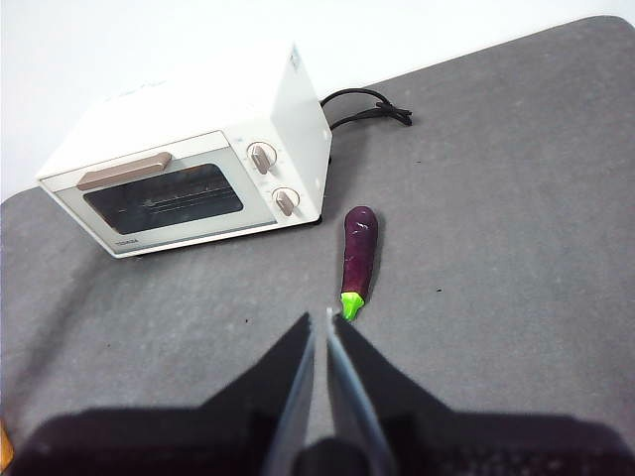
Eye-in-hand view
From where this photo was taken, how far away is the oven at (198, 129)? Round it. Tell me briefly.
Estimated at 0.54 m.
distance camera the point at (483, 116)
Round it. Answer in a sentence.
The point at (483, 116) sits about 0.70 m away.
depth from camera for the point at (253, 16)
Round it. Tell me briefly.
0.81 m.
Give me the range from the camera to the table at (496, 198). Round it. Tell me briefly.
Approximately 0.58 m.
